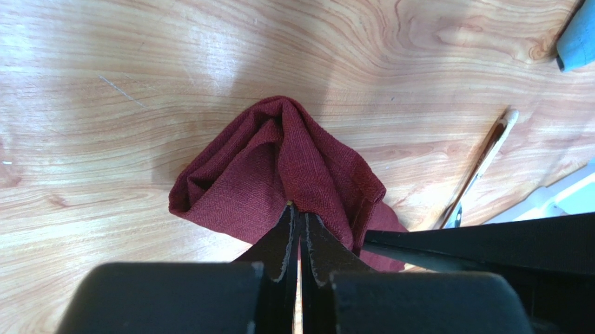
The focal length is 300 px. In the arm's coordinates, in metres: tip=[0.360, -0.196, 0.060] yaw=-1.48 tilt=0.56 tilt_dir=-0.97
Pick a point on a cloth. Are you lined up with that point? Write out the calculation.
Cloth: at (234, 180)
Where the gripper would land: (278, 180)
Offset right in the picture ≈ -0.024 m
Offset up in the picture ≈ 0.008 m
Picture right, in the arm's axes = (cos(yaw), sin(yaw)) = (cos(-1.48), sin(-1.48)) = (0.091, -0.996)
Picture up, in the arm's axes = (-sin(yaw), cos(yaw)) = (0.996, 0.091)
Move = offset right × picture right + offset up × picture up = -0.024 × (0.091, -0.996) + 0.008 × (0.996, 0.091) = (0.006, 0.025) m
Goal = tip + move = (0.360, -0.196) + (0.006, 0.025) = (0.366, -0.171) m
Distance to move = √(0.006² + 0.025²) = 0.026 m
Lined up (within 0.02 m)? 0.026 ≥ 0.02, so no
